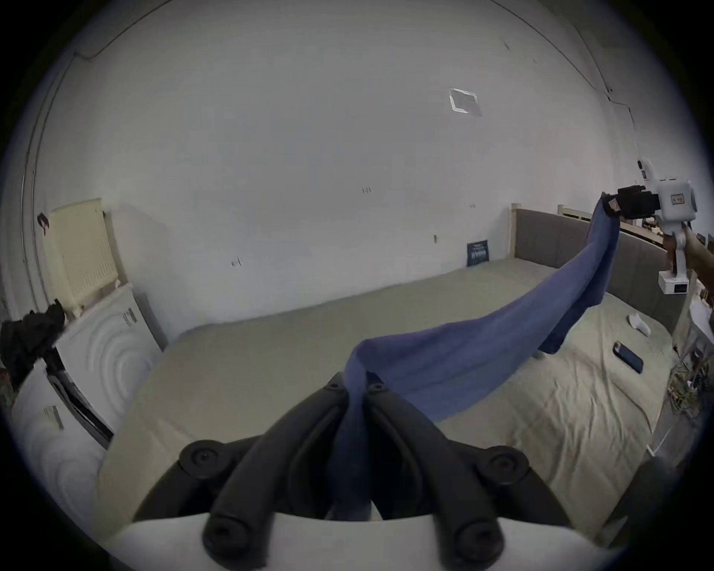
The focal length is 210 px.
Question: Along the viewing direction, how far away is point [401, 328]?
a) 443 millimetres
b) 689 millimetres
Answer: b) 689 millimetres

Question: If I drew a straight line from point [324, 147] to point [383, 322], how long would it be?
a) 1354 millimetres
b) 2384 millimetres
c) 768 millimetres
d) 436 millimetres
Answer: c) 768 millimetres

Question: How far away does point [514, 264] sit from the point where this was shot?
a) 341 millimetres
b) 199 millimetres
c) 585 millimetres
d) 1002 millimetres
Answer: d) 1002 millimetres

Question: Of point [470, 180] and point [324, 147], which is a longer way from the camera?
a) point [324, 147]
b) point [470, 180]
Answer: b) point [470, 180]

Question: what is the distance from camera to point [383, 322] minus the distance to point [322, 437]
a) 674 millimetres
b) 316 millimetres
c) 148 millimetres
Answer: a) 674 millimetres

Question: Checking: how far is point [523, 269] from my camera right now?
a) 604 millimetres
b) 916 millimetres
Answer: b) 916 millimetres

